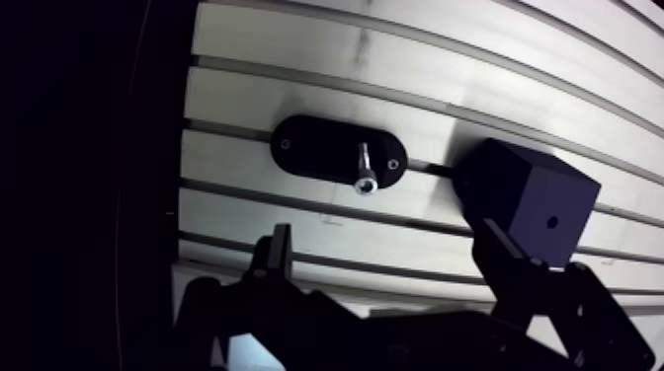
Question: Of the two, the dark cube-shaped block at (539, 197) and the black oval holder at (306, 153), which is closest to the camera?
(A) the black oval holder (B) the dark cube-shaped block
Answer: B

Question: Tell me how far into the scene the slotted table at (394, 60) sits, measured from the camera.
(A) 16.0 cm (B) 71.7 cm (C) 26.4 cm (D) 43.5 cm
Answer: C

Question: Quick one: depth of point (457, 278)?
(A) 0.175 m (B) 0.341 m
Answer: B

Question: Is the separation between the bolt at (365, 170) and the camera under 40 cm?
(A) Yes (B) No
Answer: A

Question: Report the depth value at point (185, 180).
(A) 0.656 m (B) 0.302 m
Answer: B

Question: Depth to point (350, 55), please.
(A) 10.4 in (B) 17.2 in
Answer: A

